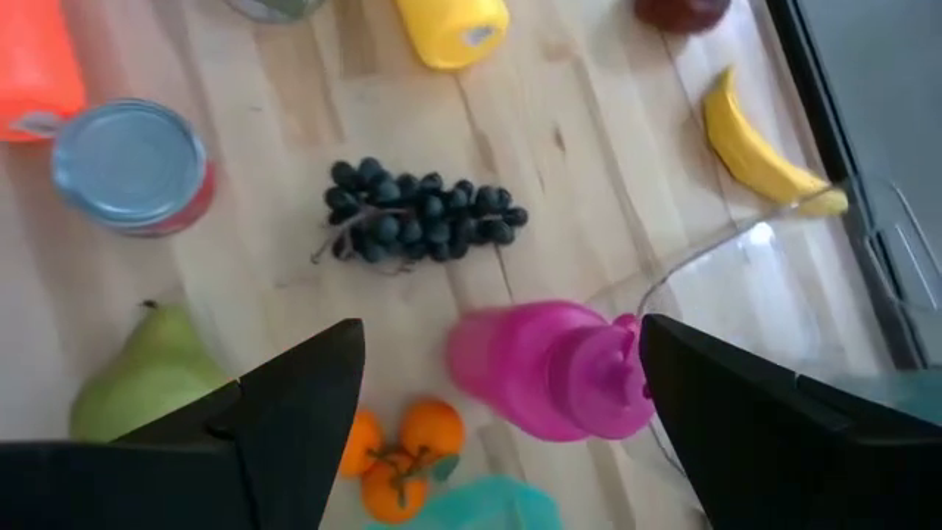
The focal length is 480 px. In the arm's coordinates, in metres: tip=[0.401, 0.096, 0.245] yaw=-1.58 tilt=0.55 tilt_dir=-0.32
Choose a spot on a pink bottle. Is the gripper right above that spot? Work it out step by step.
Pink bottle: at (545, 368)
Going straight down, the gripper lands at: (420, 340)
Error right in the picture: about 0.043 m
Error up in the picture: about -0.012 m
Picture right, in the arm's axes = (cos(yaw), sin(yaw)) = (cos(-1.58), sin(-1.58)) = (-0.009, -1.000)
Picture up, in the arm's axes = (-sin(yaw), cos(yaw)) = (1.000, -0.009)
Move = error right * picture right + error up * picture up = 0.043 * (-0.009, -1.000) + (-0.012) * (1.000, -0.009) = (-0.012, -0.043) m
New position = tip + move = (0.401, 0.096) + (-0.012, -0.043) = (0.389, 0.053) m
Length of the move = sqrt((-0.012)^2 + (-0.043)^2) = 0.045 m
Lined up (within 0.02 m)? 0.045 >= 0.02, so no
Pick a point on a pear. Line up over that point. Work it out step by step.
Pear: at (140, 390)
Going straight down, the gripper lands at: (420, 340)
Error right in the picture: about -0.156 m
Error up in the picture: about -0.026 m
Picture right, in the arm's axes = (cos(yaw), sin(yaw)) = (cos(-1.58), sin(-1.58)) = (-0.009, -1.000)
Picture up, in the arm's axes = (-sin(yaw), cos(yaw)) = (1.000, -0.009)
Move = error right * picture right + error up * picture up = -0.156 * (-0.009, -1.000) + (-0.026) * (1.000, -0.009) = (-0.025, 0.156) m
New position = tip + move = (0.401, 0.096) + (-0.025, 0.156) = (0.376, 0.252) m
Length of the move = sqrt((-0.025)^2 + 0.156^2) = 0.158 m
Already lined up (within 0.02 m)? 0.158 >= 0.02, so no
